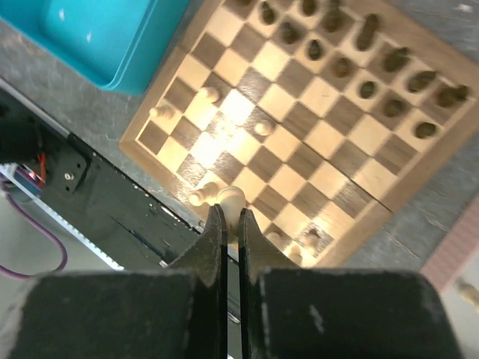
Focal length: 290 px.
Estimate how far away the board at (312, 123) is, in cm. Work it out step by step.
Real span ≈ 28.6 cm
Opposite edges: (185, 34), (413, 194)
Apparent span = √((413 − 185)² + (194 − 34)²) = 279 px
Distance from the camera = focal length × real span ÷ apparent span = 290 × 28.6 ÷ 279 = 29.7 cm
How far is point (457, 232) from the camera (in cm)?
28.8
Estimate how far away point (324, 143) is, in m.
0.295
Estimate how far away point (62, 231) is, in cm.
43.3
